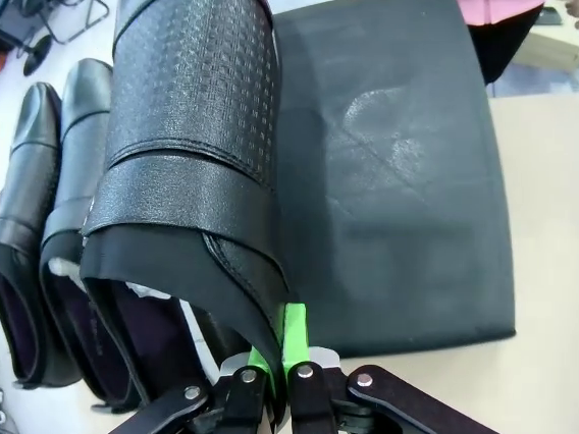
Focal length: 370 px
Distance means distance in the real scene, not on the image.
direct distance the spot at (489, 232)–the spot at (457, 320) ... 6.3 centimeters
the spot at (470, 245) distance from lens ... 22.2 centimeters
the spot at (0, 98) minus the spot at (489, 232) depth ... 201.0 centimeters
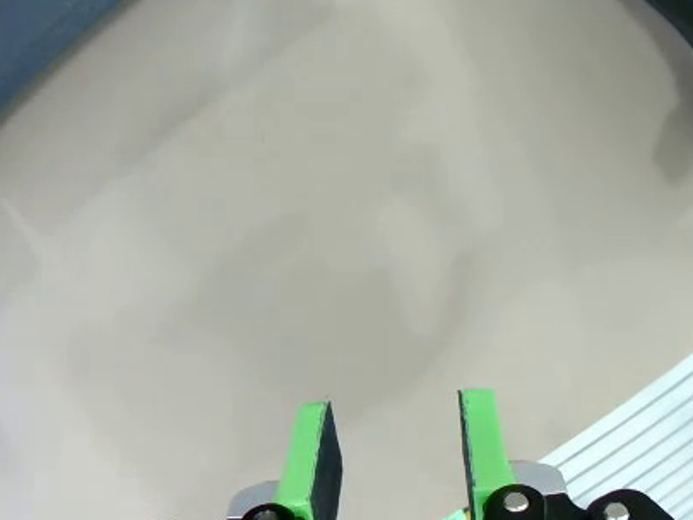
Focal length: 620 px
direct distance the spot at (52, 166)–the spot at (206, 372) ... 15.6 centimeters
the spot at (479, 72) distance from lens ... 32.8 centimeters
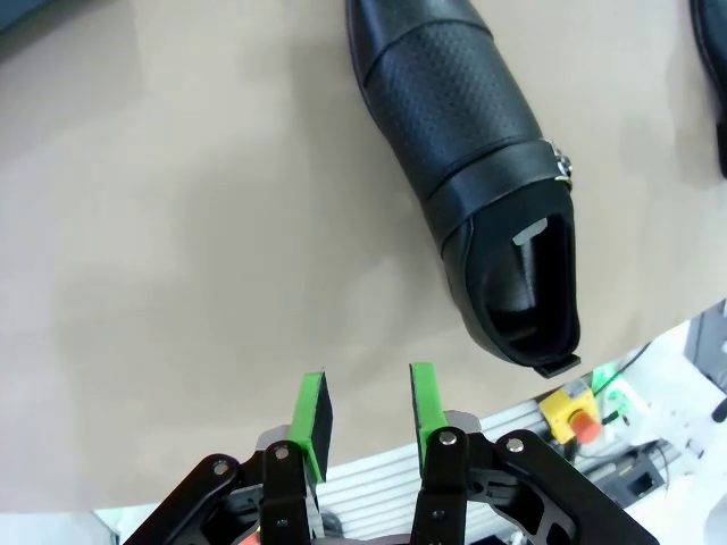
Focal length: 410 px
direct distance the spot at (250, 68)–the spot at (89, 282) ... 17.9 centimeters
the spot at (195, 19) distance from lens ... 19.4 centimeters
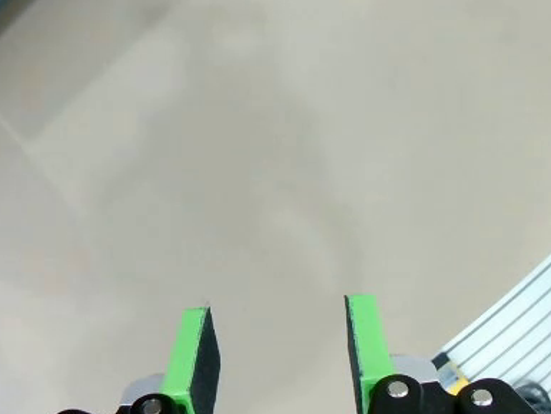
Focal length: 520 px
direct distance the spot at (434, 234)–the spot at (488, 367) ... 31.5 centimeters
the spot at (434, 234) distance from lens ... 37.9 centimeters
